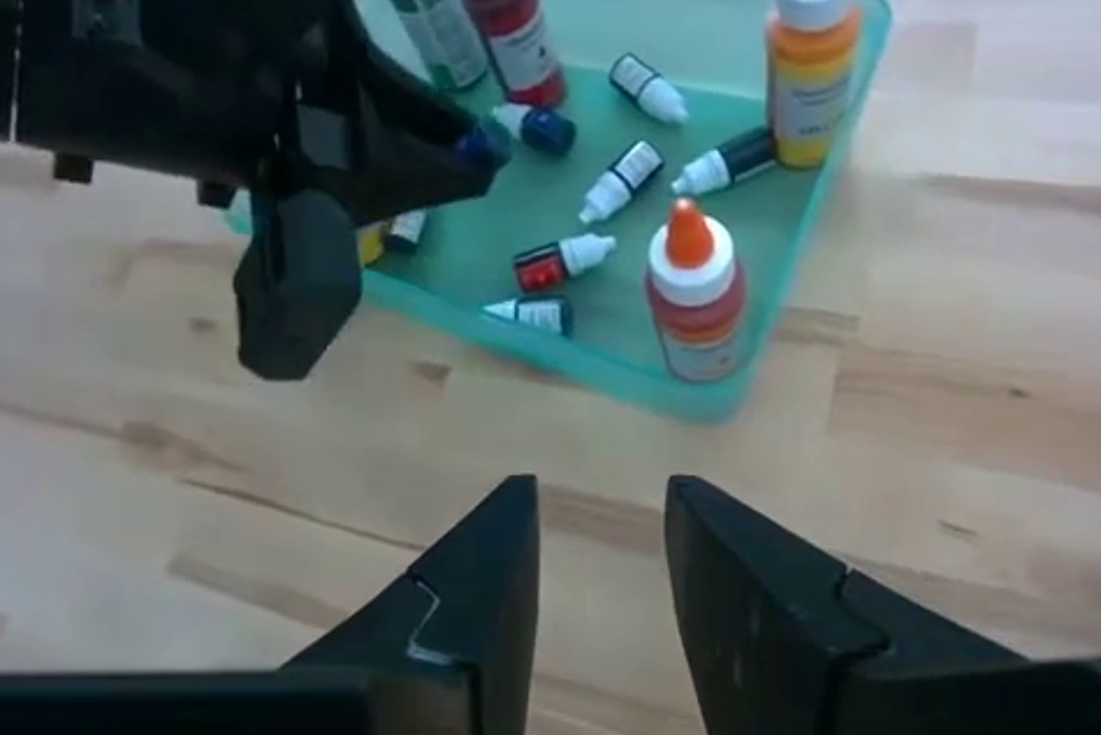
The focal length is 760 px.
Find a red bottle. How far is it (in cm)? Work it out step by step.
Position in the image: (527, 31)
Edges: (487, 47), (546, 27)
Size in the image = √((546 - 487)² + (47 - 27)²) = 62 px
Real size ≈ 3.0 cm
Depth = focal length × real size / size in the image = 760 × 3.0 / 62 = 36.8 cm
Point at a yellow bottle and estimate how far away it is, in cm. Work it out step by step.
Position in the image: (814, 24)
Edges: (768, 71), (849, 71)
Size in the image = 849 - 768 = 81 px
Real size ≈ 3.1 cm
Depth = focal length × real size / size in the image = 760 × 3.1 / 81 = 29.1 cm
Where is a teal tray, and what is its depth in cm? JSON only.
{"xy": [439, 286], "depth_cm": 38.2}
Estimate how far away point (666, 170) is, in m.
0.37
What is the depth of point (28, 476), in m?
0.41
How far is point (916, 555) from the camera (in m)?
0.28
